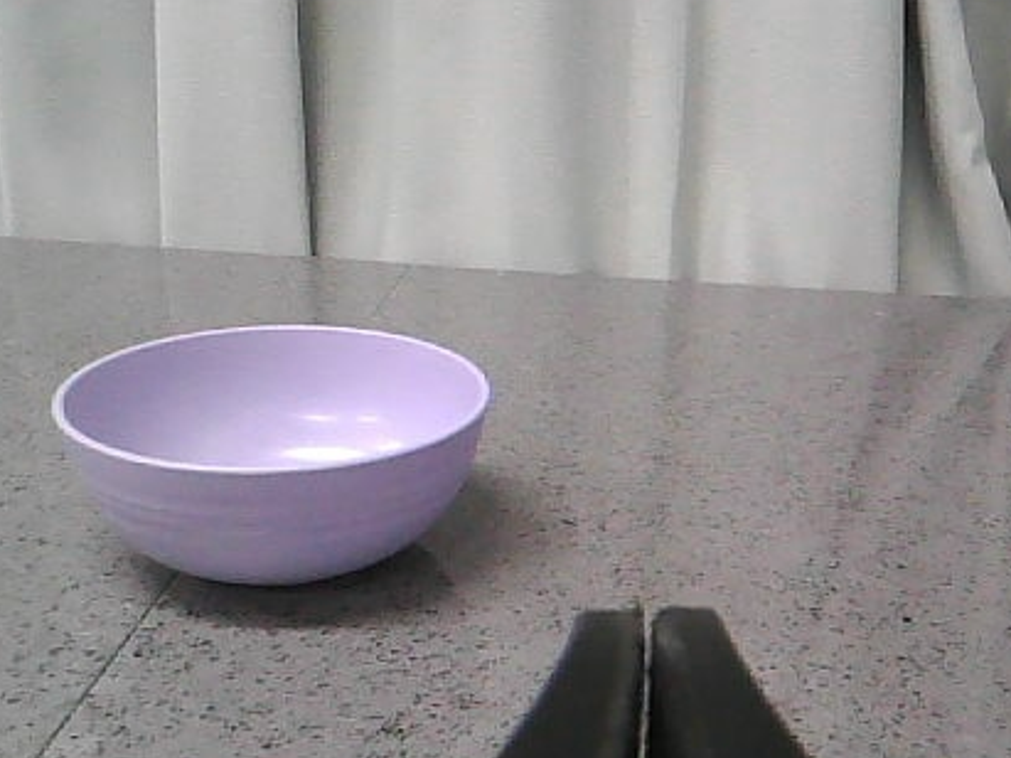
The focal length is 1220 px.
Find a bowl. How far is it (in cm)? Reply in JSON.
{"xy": [321, 414], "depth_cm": 45.4}
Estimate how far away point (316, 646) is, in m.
0.363
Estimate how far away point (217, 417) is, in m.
0.441
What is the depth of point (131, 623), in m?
0.367
